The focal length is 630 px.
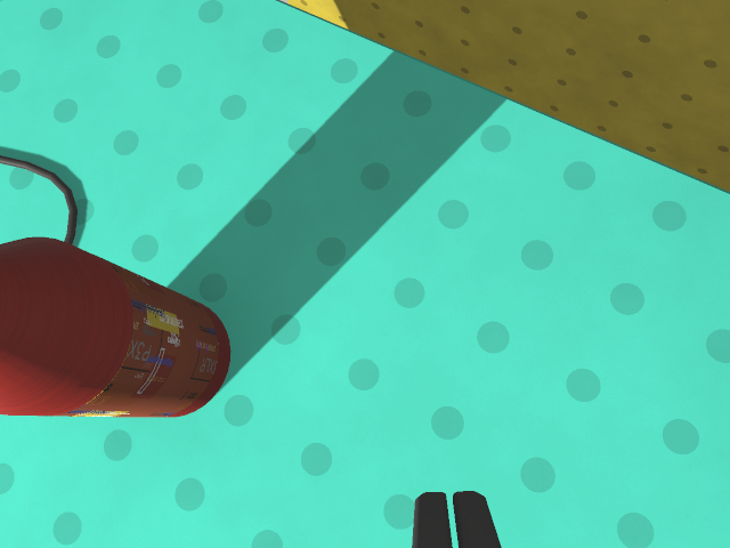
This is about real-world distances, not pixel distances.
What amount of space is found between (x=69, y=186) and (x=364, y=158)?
15.0 cm

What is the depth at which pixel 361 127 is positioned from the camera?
0.979 feet

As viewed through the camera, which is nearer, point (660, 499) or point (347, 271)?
point (660, 499)

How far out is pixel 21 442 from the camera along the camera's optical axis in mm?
288

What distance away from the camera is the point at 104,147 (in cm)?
31.7

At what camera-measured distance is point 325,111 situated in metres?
0.303

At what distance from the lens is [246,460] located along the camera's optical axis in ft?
0.889

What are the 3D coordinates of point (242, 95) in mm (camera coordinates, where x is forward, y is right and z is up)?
(312, -61, 89)

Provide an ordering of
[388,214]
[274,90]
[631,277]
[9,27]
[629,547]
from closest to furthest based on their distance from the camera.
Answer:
1. [629,547]
2. [631,277]
3. [388,214]
4. [274,90]
5. [9,27]

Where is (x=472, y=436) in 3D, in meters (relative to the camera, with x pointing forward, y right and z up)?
(0.259, 0.044, -0.067)

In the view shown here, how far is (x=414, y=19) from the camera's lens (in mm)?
732

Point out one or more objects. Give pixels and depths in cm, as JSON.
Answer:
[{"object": "bottle", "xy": [100, 338], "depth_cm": 18.3}]

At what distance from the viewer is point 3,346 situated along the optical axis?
0.533 ft

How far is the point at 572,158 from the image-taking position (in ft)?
0.918

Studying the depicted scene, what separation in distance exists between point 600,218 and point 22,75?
303 mm

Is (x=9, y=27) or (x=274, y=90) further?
(x=9, y=27)

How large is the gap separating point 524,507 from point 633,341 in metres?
0.081
